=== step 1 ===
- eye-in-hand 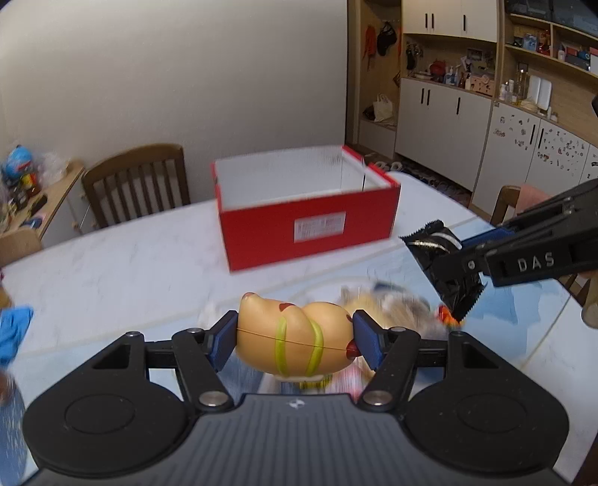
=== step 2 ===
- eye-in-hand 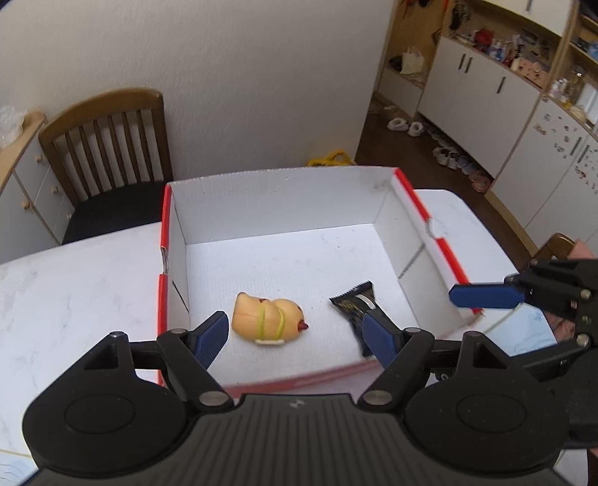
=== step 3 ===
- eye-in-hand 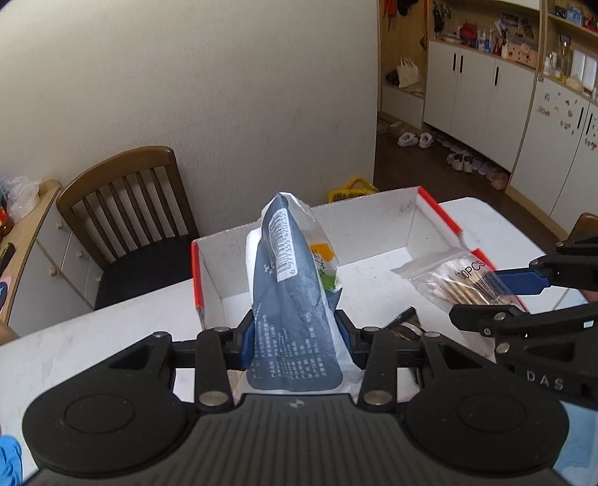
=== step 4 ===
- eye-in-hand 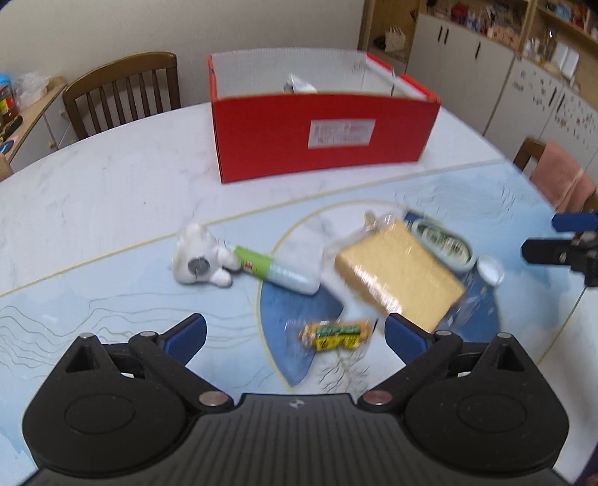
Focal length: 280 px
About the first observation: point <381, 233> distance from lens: 18.5 in.
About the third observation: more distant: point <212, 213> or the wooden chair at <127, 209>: Point <212, 213>.
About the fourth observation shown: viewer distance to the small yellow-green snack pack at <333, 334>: 8.0 in.
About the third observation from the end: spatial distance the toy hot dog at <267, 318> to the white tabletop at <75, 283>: 11.3 in.
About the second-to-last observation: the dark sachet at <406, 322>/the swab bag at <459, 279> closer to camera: The swab bag.
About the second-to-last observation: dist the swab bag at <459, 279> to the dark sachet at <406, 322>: 5.7 in.
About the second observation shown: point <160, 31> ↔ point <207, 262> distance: 30.8 in.
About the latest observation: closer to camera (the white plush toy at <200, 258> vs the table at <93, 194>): The white plush toy.
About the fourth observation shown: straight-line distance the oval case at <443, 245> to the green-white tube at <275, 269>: 7.1 in.
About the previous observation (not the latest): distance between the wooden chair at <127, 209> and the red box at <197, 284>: 32.5 in.
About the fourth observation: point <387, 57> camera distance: 89.7 in.
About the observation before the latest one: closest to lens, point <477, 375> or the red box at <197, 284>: Point <477, 375>.
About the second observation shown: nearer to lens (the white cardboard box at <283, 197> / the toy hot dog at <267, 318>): The toy hot dog.
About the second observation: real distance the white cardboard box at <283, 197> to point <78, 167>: 34.7 in.
